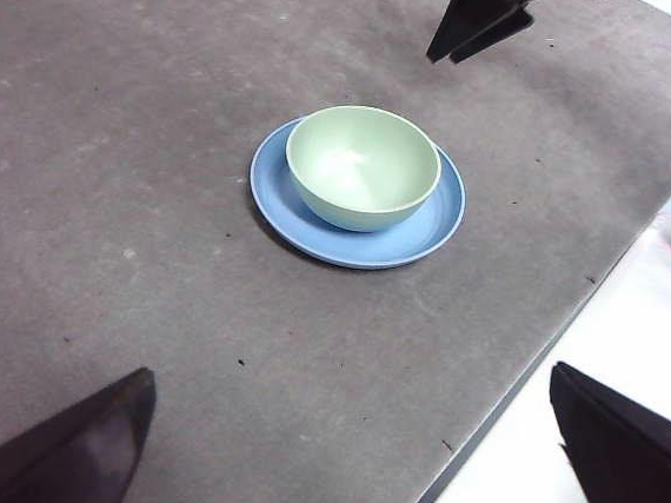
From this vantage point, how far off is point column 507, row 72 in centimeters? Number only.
69.2
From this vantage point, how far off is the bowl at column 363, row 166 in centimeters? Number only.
52.4
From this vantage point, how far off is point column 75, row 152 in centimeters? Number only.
51.1
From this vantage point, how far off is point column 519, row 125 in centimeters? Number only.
62.2
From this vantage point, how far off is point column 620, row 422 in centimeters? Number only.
9.1
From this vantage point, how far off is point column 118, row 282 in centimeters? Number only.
42.7
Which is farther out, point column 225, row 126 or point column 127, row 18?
point column 127, row 18
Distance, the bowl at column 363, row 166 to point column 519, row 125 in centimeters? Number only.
22.2
